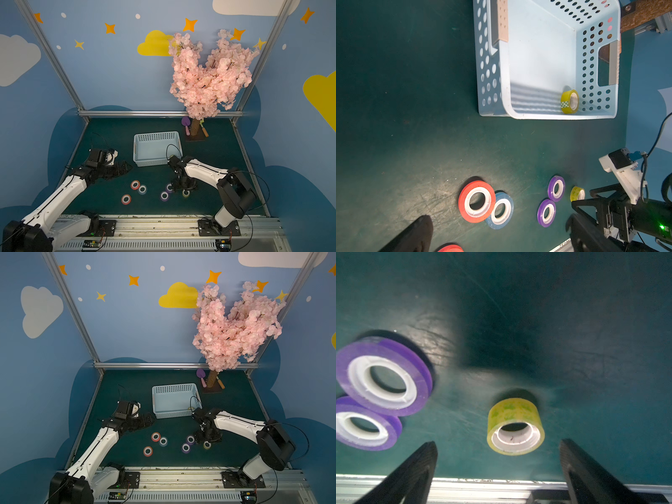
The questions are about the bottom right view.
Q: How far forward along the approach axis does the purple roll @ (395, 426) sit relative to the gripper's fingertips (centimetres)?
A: 2.1 centimetres
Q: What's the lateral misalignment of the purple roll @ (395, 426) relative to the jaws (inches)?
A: left: 3.2 inches
